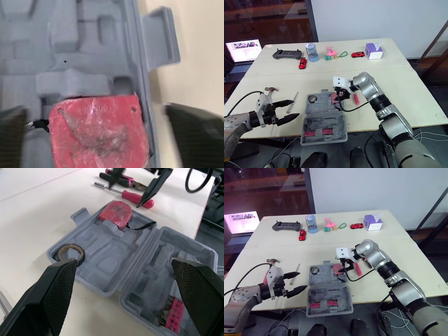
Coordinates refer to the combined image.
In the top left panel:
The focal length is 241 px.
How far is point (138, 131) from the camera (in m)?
0.144
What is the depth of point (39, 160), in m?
0.152
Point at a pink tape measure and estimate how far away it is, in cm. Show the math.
Location: (98, 144)
Edges: (51, 151), (148, 138)
Span in pixels = sqrt((148 - 51)^2 + (151 - 138)^2) = 98 px
Actual span ≈ 5.8 cm
Distance = focal length * actual span / span in pixels = 241 * 5.8 / 98 = 14.3 cm
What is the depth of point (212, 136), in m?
0.070
